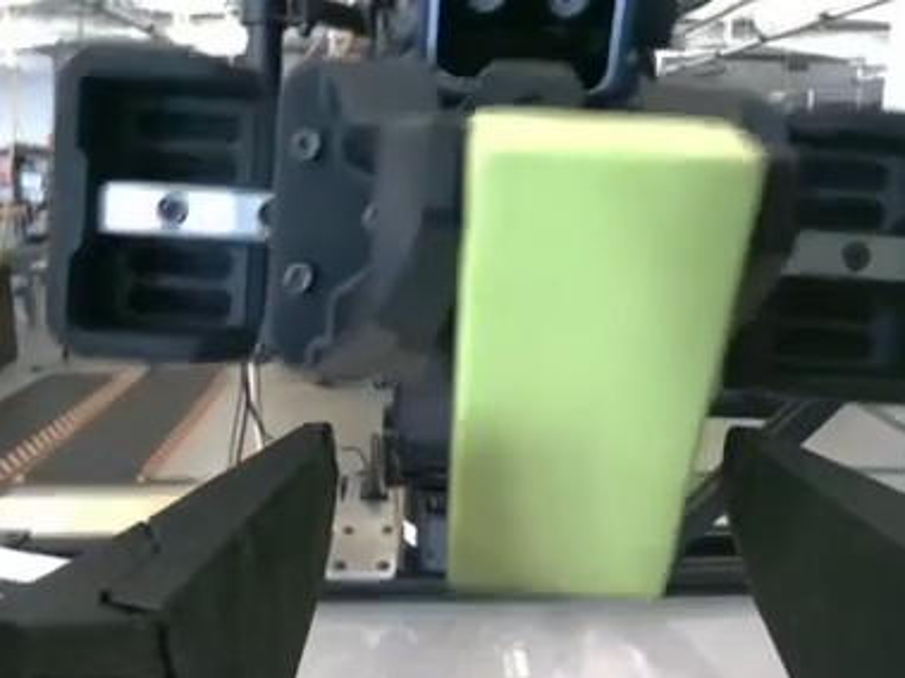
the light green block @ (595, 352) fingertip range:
1.1 inches
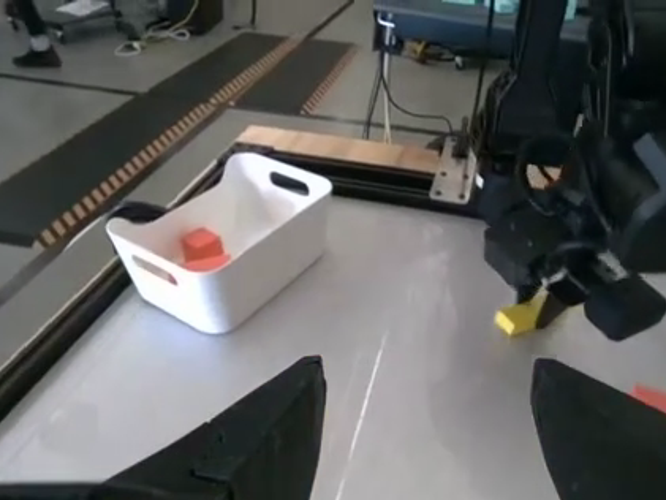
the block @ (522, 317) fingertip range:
15.8 inches
